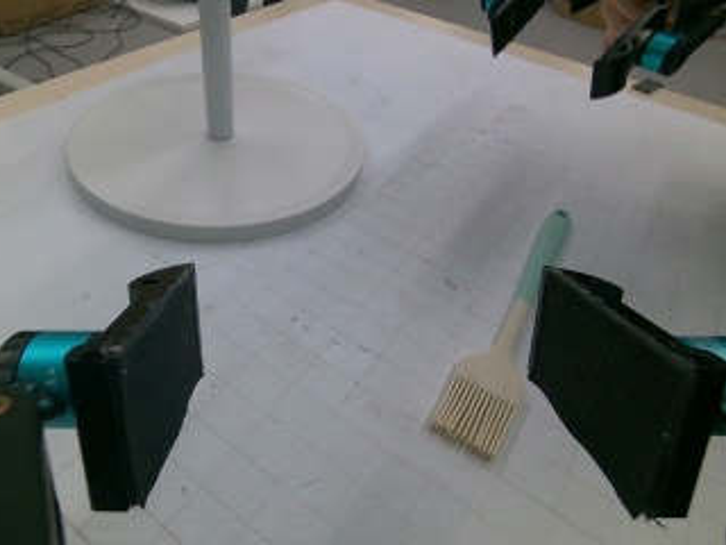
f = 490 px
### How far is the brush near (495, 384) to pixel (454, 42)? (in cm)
About 46.6 centimeters

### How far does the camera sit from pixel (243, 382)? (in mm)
About 224 millimeters

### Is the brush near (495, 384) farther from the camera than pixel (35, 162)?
No

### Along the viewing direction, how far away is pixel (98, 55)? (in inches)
About 70.0 inches

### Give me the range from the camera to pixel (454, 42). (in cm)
About 57.8 centimeters

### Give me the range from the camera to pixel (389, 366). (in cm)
About 24.4 centimeters

